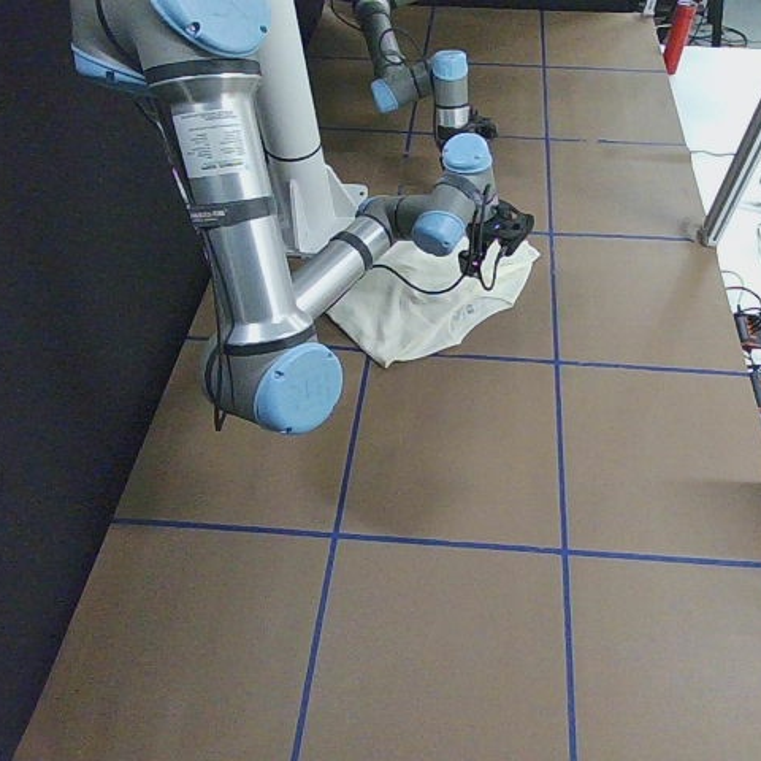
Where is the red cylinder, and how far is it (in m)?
(682, 22), 1.958 m
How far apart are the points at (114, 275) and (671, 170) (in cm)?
139.1
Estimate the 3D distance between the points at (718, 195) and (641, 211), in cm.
20.9
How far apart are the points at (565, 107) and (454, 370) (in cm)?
104.2
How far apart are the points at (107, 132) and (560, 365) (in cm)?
94.1
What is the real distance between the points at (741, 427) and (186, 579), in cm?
105.0
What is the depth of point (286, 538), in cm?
102.0
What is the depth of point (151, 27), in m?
0.554
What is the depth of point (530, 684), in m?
0.890
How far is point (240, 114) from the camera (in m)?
0.612
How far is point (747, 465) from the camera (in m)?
1.094
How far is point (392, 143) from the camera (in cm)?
166.8
